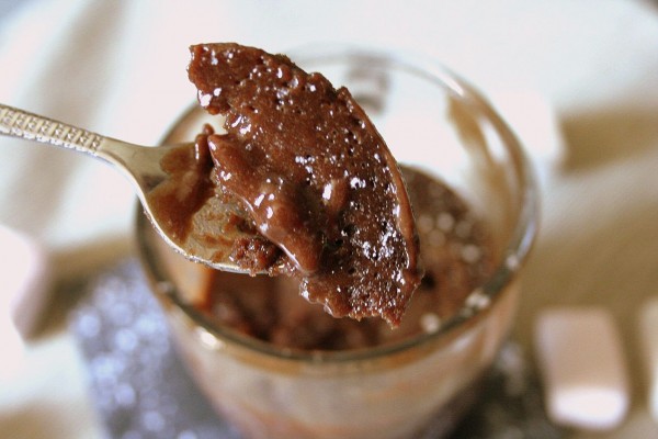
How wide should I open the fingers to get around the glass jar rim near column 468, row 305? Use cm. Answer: Approximately 7.5 centimetres.
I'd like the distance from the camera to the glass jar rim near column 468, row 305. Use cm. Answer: Approximately 23.3 centimetres.
